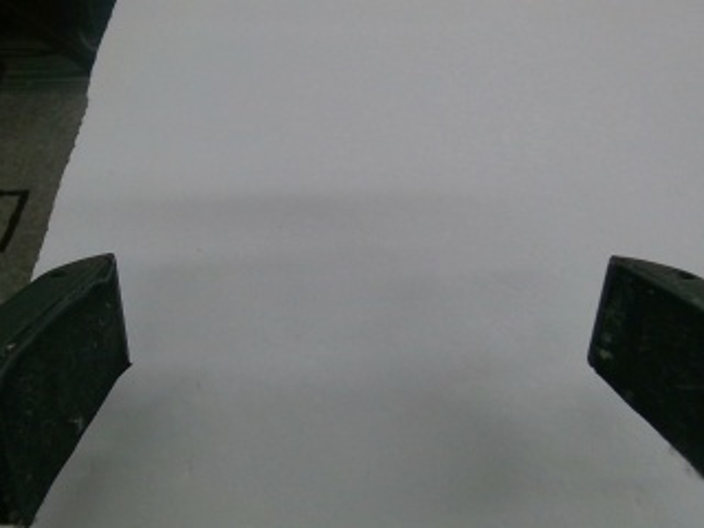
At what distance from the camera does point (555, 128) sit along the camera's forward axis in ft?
0.710

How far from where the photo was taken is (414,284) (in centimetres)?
16.3

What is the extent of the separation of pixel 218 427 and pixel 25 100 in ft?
3.847

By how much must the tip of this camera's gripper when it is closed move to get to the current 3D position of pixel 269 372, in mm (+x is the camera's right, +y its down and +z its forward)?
(-24, 30, 28)

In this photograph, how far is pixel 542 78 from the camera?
0.238m

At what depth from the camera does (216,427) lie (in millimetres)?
129

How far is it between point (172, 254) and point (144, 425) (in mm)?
59

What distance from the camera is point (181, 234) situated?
6.52 inches

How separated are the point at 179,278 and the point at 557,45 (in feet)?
0.736

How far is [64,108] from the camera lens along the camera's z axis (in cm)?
98.7

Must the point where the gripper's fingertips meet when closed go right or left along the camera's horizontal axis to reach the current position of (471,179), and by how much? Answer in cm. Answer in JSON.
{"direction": "right", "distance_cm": 4.7}

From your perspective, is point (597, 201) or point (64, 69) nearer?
point (597, 201)

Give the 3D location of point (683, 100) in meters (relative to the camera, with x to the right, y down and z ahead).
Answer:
(0.153, -0.076, 0.235)

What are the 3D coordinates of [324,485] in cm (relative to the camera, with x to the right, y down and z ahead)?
(-0.7, 5.7, 12.4)

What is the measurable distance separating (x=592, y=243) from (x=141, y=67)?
209 mm

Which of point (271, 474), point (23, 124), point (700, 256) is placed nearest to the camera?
point (271, 474)

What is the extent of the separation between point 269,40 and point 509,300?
0.173m

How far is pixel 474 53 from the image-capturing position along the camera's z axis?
245 millimetres

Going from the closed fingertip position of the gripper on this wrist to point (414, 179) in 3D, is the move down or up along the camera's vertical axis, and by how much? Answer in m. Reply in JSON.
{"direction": "up", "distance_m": 0.035}

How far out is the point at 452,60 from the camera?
0.240 metres

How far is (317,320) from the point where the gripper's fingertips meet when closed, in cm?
4.4

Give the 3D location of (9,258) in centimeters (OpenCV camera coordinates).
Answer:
(-56.3, -0.9, 73.5)

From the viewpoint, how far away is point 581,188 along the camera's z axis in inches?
7.72

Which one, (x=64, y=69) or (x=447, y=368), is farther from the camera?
(x=64, y=69)

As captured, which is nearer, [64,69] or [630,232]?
[630,232]

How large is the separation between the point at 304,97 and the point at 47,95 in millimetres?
1070

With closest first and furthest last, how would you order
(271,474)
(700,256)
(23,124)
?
1. (271,474)
2. (700,256)
3. (23,124)
